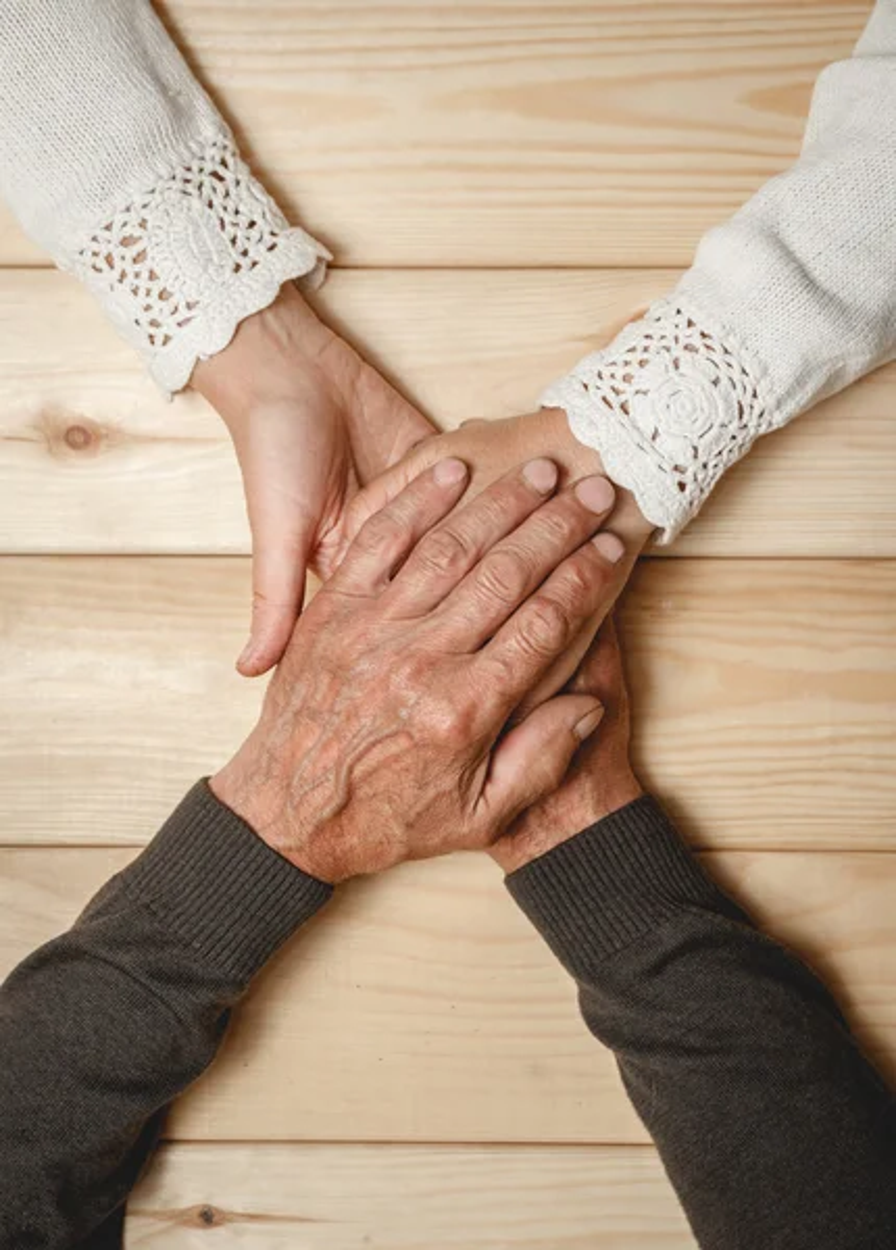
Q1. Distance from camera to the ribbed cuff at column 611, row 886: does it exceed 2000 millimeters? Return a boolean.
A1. false

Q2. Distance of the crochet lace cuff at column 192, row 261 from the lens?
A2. 707 millimeters

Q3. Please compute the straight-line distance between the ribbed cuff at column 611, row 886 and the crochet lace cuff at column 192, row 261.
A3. 307 millimeters

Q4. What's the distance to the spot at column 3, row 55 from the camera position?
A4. 711 millimeters

